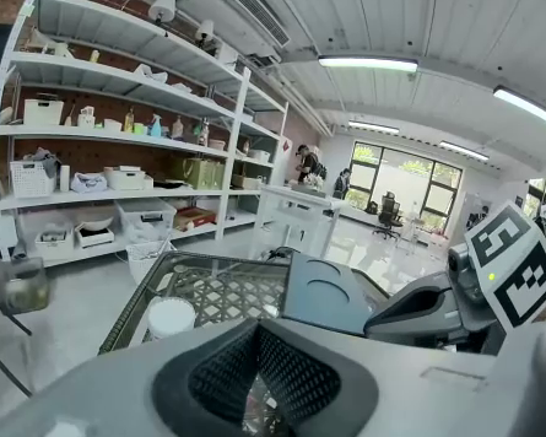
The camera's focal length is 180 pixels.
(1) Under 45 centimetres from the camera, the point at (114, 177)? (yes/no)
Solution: no
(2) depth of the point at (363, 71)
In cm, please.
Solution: 238.9 centimetres
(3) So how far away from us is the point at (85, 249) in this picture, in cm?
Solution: 92.5 centimetres
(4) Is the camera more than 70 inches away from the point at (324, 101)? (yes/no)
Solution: yes
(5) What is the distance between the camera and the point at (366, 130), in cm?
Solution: 512.7 centimetres
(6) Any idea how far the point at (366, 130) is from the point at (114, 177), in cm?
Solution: 614.8 centimetres
